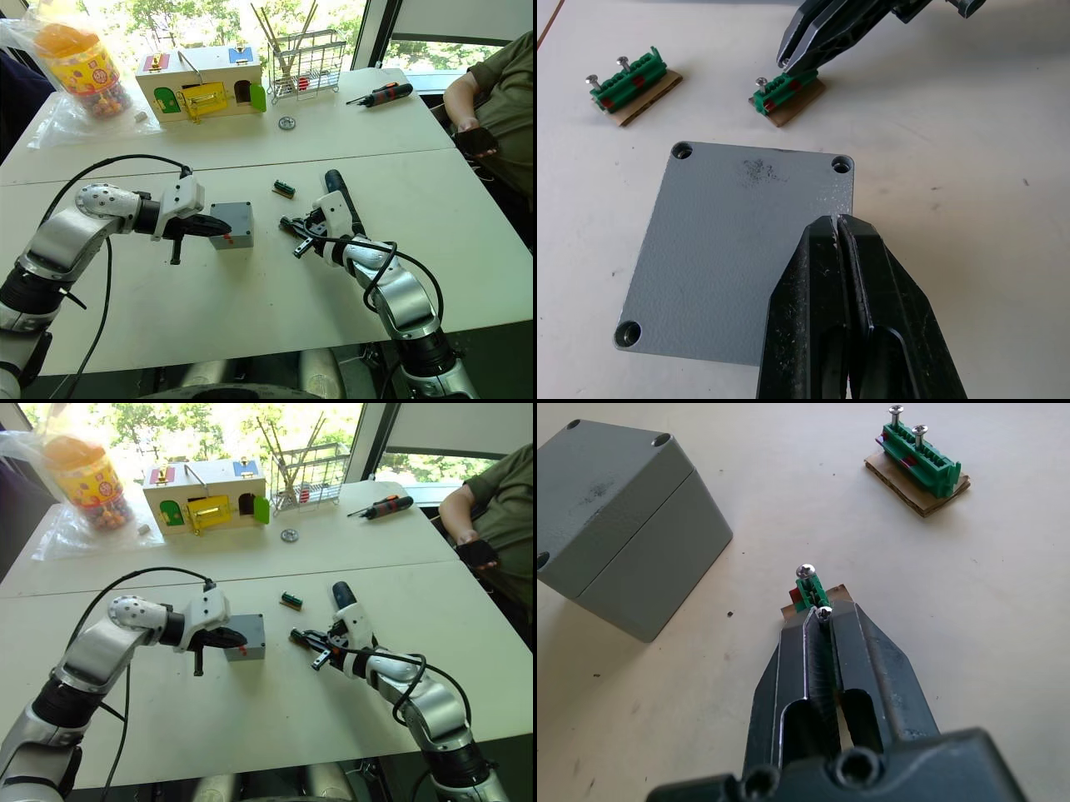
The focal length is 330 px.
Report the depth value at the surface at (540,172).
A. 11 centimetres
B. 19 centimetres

B.

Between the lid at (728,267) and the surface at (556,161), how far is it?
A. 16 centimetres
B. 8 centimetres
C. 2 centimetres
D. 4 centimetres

A.

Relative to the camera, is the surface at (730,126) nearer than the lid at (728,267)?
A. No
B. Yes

A.

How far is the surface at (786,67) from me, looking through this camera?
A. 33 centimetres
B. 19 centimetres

B.

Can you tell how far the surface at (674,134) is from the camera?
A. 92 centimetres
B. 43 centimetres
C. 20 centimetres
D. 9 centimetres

C.

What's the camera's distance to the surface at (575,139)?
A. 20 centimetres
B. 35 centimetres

A.

